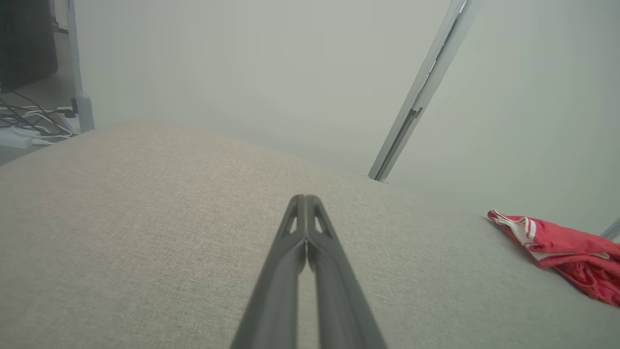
- distance from camera to the surface at 200,27? Use a full sentence.
- The surface at 200,27 is at a depth of 60.5 cm.
- distance from camera to the surface at 73,165? Use a full sentence.
- The surface at 73,165 is at a depth of 26.8 cm.
- distance from camera to the surface at 397,86? Use a full sentence.
- The surface at 397,86 is at a depth of 67.0 cm.
- distance from camera to the surface at 215,113? Use a full sentence.
- The surface at 215,113 is at a depth of 72.1 cm.
